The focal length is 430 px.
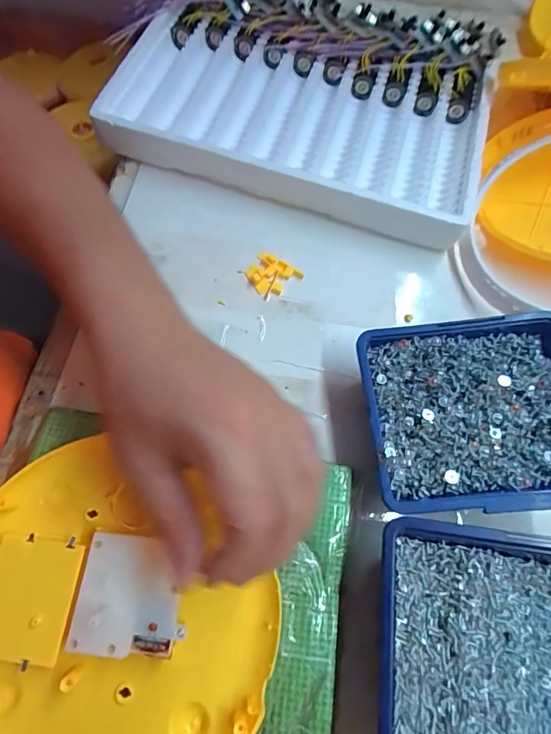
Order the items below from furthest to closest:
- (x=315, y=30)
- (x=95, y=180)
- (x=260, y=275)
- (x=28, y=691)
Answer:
(x=315, y=30)
(x=260, y=275)
(x=95, y=180)
(x=28, y=691)

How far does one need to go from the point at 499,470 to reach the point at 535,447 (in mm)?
30

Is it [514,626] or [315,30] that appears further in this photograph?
[315,30]

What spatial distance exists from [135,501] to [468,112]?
461mm

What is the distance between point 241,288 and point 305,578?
0.718 feet

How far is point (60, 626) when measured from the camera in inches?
9.17

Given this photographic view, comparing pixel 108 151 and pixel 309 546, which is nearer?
pixel 309 546

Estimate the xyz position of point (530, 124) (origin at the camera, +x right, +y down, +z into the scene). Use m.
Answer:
(0.246, -0.236, 0.415)

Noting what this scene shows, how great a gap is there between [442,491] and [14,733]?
0.265m

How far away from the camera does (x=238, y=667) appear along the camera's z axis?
9.78 inches

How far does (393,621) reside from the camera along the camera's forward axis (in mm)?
244

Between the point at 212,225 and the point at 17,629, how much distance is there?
12.34 inches

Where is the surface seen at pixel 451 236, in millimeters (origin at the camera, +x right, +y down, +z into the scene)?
(147, -111, 361)

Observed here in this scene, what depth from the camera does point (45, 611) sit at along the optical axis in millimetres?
234

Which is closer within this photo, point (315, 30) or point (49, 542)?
point (49, 542)

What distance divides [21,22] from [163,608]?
1246 mm

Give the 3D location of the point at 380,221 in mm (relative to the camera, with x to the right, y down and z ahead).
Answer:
(90, -126, 368)

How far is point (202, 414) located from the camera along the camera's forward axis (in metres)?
0.183

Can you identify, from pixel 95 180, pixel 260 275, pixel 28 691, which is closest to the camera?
pixel 28 691

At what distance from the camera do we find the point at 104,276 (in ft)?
0.763

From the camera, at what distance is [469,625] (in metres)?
0.248

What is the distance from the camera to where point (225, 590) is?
26.0 cm

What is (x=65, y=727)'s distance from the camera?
0.758 feet
